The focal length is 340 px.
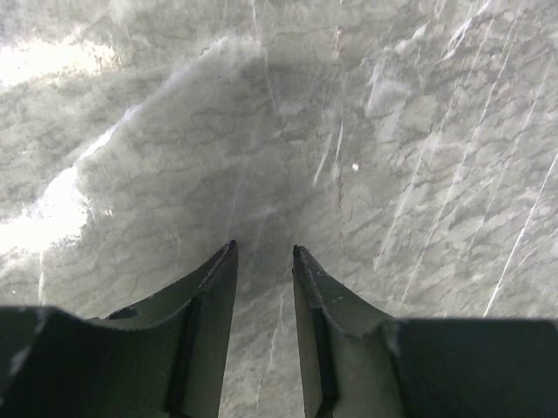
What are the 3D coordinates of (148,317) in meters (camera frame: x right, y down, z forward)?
(-0.027, 0.022, 0.071)

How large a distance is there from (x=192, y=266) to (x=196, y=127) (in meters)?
0.059

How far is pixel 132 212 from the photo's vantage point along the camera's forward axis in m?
0.133

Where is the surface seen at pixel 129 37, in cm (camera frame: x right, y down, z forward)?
(-5.0, -5.9, 11.5)

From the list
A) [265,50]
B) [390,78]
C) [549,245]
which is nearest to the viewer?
[265,50]

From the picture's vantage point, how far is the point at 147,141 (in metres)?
0.127

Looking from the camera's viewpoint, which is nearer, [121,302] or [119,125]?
[119,125]

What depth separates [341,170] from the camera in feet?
0.522

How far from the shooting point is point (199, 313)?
0.274 ft

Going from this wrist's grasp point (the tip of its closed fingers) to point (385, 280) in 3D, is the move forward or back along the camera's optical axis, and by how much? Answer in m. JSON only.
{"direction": "forward", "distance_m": 0.042}

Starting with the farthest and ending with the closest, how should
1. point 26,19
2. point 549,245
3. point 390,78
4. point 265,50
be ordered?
point 549,245 → point 390,78 → point 265,50 → point 26,19

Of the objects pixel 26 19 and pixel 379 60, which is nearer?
pixel 26 19

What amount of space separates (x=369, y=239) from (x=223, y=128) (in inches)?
3.70

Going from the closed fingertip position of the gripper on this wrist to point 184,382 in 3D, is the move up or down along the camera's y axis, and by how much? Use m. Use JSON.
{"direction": "down", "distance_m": 0.019}

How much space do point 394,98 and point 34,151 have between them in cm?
14.7

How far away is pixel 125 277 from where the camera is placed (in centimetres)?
14.0

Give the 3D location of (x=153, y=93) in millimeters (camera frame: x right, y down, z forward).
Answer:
(-45, -43, 123)

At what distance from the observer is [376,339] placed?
40mm

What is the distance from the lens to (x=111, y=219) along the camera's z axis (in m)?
0.131

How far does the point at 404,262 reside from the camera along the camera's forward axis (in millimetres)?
191

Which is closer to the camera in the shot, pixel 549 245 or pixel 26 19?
pixel 26 19

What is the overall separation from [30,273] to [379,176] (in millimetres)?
154

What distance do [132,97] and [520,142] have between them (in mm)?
205

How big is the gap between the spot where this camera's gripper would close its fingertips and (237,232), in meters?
0.014

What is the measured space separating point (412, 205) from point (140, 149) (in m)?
0.135

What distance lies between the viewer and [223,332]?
4.74 inches

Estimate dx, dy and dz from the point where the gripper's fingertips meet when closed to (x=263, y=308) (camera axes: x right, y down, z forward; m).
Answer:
(-0.001, 0.030, 0.019)
